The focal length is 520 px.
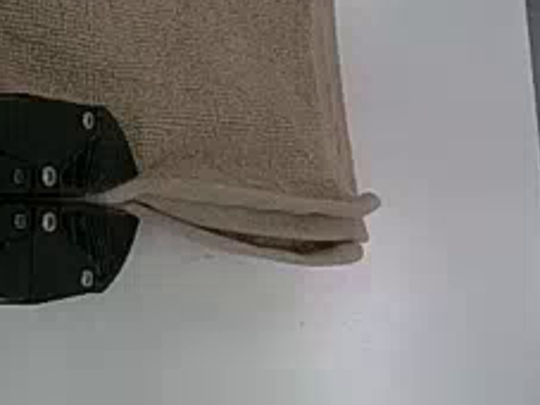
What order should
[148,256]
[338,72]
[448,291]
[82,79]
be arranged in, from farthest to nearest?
[448,291] → [338,72] → [148,256] → [82,79]

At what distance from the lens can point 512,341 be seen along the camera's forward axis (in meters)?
0.34

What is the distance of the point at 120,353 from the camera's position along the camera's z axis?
0.23 meters

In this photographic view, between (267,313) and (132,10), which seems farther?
(267,313)

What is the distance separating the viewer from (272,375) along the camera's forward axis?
0.854 ft

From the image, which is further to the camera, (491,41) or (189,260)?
(491,41)

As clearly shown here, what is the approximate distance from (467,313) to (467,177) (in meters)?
0.09

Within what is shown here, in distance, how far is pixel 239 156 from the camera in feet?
0.79

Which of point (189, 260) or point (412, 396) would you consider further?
point (412, 396)

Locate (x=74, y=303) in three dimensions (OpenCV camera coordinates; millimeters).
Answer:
(-81, 42, 223)

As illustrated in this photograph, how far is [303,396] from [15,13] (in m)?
0.21

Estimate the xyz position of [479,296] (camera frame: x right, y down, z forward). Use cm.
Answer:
(13.9, 6.2, 33.3)

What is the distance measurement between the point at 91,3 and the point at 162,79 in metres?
0.04

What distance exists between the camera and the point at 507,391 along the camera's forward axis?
33.8 cm

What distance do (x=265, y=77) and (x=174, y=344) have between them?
0.13 metres

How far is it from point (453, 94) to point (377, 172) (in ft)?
0.28

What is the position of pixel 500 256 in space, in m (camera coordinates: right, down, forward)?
(0.159, 0.037, 0.344)

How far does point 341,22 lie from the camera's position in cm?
29.3

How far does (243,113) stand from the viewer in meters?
0.24

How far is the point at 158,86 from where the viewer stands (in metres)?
0.22

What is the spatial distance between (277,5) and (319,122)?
62 mm

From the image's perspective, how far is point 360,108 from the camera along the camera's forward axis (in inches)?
11.69

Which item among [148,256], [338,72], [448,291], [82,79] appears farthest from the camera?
[448,291]
